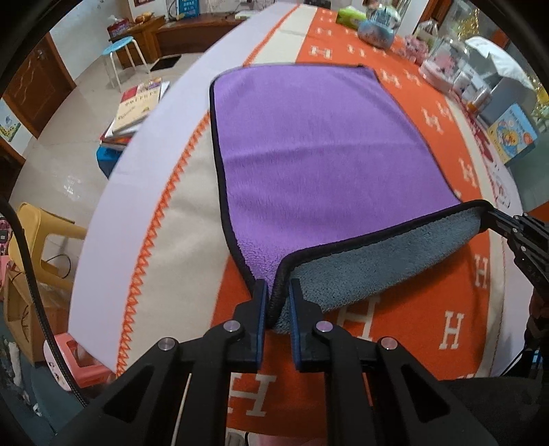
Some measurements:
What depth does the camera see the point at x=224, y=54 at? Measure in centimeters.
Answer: Looks like 26.7 cm.
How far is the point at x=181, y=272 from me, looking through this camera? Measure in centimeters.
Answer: Around 16.4 cm.
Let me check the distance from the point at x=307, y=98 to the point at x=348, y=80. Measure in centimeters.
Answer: Best guess: 10.5 cm.
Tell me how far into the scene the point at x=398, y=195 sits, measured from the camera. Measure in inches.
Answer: Roughly 7.9 in from the viewpoint.
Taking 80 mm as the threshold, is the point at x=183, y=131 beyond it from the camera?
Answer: yes
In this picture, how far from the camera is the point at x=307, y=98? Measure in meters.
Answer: That's 0.229 m.
